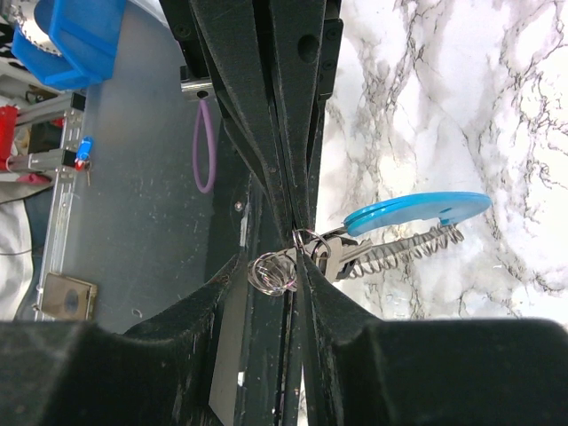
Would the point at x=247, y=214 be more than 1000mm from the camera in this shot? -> No
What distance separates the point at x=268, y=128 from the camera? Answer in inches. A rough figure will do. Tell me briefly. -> From the viewpoint of this photo, the point at x=268, y=128 is 5in away.
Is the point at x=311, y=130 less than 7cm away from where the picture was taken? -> No
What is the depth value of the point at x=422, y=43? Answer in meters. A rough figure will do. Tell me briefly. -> In camera coordinates, the point at x=422, y=43 has a depth of 0.34m.
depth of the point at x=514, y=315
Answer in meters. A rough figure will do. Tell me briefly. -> The camera is separated from the point at x=514, y=315 by 0.27m.
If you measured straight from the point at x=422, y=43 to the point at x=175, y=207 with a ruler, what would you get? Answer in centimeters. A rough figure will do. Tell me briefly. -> The Euclidean distance from the point at x=422, y=43 to the point at x=175, y=207 measures 37cm.
